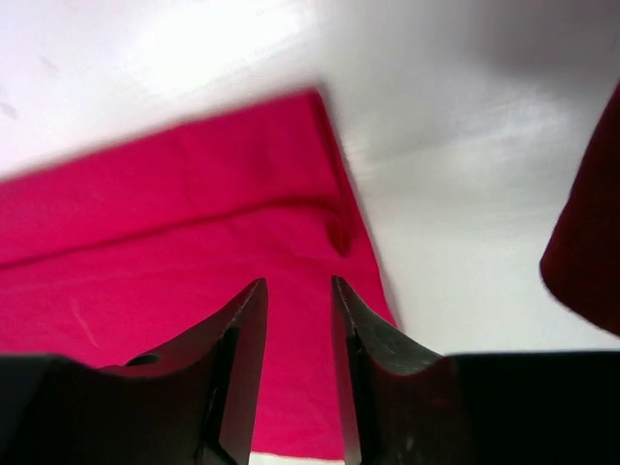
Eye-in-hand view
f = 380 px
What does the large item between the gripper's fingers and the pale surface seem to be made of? It seems to be made of soft fabric.
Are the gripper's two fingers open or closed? Open, with a gap between them
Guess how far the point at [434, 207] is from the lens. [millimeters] About 188 millimetres.
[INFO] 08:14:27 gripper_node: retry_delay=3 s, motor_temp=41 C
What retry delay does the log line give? The log line gives a retry delay of 3 s.
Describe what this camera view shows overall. A pinkish-red cloth with a fold across it lies on a pale, slightly shiny surface. Two black gripper fingers reach in from the bottom of the view. A dark reddish object with a rounded corner is partly visible at the right edge.
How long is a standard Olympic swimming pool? A standard Olympic swimming pool is 50 metres long.
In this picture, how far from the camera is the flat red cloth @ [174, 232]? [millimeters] About 228 millimetres.
